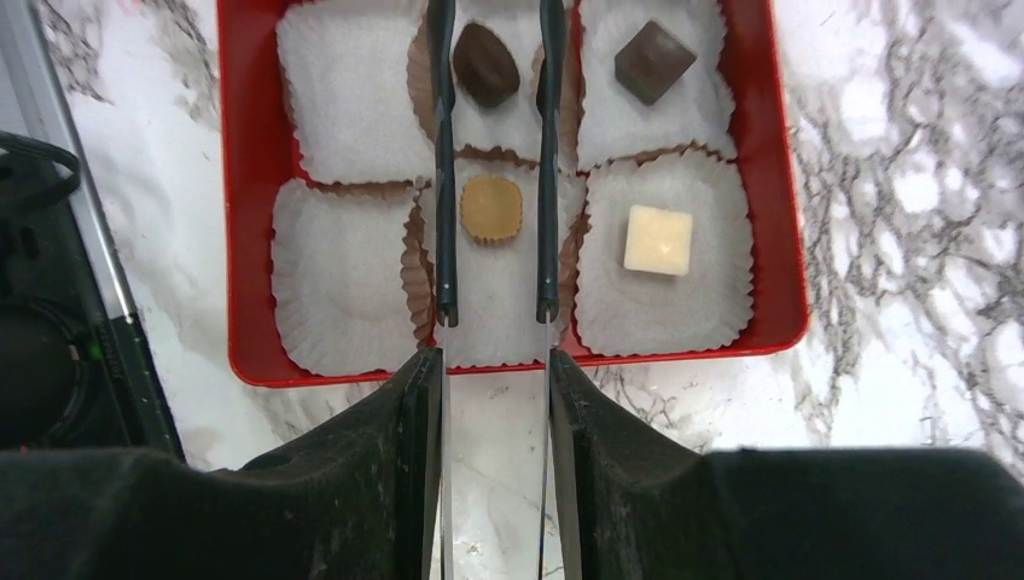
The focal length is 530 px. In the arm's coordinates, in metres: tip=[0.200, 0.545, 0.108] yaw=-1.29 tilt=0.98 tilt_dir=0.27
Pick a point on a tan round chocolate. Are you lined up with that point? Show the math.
Tan round chocolate: pixel (492, 196)
Going straight down, the gripper lands at: (502, 356)
Offset right in the image ≈ -0.004 m
Offset up in the image ≈ 0.067 m
Image right, in the arm's axes = (cos(yaw), sin(yaw)) = (cos(-1.29), sin(-1.29)) = (0.277, -0.961)
Image up, in the arm's axes = (-sin(yaw), cos(yaw)) = (0.961, 0.277)
Move = offset right × image right + offset up × image up = -0.004 × (0.277, -0.961) + 0.067 × (0.961, 0.277) = (0.063, 0.022) m
Goal = tip + move = (0.200, 0.545) + (0.063, 0.022) = (0.263, 0.567) m
Length of the move = √(0.063² + 0.022²) = 0.067 m
Lined up (within 0.02 m)? 0.067 ≥ 0.02, so no
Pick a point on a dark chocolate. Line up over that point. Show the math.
Dark chocolate: pixel (656, 59)
Going straight down, the gripper lands at: (502, 356)
Offset right in the image ≈ 0.067 m
Offset up in the image ≈ 0.125 m
Image right, in the arm's axes = (cos(yaw), sin(yaw)) = (cos(-1.29), sin(-1.29)) = (0.277, -0.961)
Image up, in the arm's axes = (-sin(yaw), cos(yaw)) = (0.961, 0.277)
Move = offset right × image right + offset up × image up = 0.067 × (0.277, -0.961) + 0.125 × (0.961, 0.277) = (0.139, -0.030) m
Goal = tip + move = (0.200, 0.545) + (0.139, -0.030) = (0.339, 0.515) m
Length of the move = √(0.139² + (-0.030)²) = 0.142 m
Lined up before the move (within 0.02 m)? 0.142 ≥ 0.02, so no
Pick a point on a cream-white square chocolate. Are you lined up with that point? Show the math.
Cream-white square chocolate: pixel (659, 232)
Going straight down, the gripper lands at: (502, 356)
Offset right in the image ≈ 0.067 m
Offset up in the image ≈ 0.051 m
Image right, in the arm's axes = (cos(yaw), sin(yaw)) = (cos(-1.29), sin(-1.29)) = (0.277, -0.961)
Image up, in the arm's axes = (-sin(yaw), cos(yaw)) = (0.961, 0.277)
Move = offset right × image right + offset up × image up = 0.067 × (0.277, -0.961) + 0.051 × (0.961, 0.277) = (0.068, -0.050) m
Goal = tip + move = (0.200, 0.545) + (0.068, -0.050) = (0.268, 0.495) m
Length of the move = √(0.068² + (-0.050)²) = 0.084 m
Lined up (within 0.02 m)? 0.084 ≥ 0.02, so no
